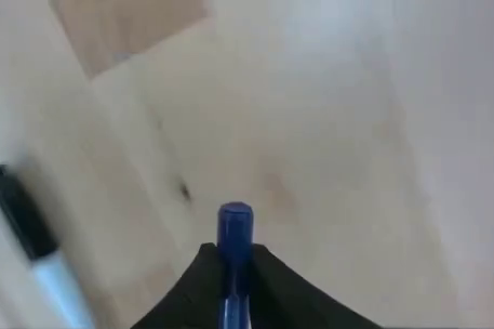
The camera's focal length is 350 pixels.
Give me the in-plane correction for aiming the gripper at the blue-capped marker near (231,244). In centimetres, please. Tell me briefly.
Answer:
0.1 centimetres left and 0.7 centimetres up, roughly.
Tell me the distance between the camera and the blue-capped marker near (231,244). In centimetres, please. Answer in a sentence.
Answer:
Its depth is about 10.1 centimetres.
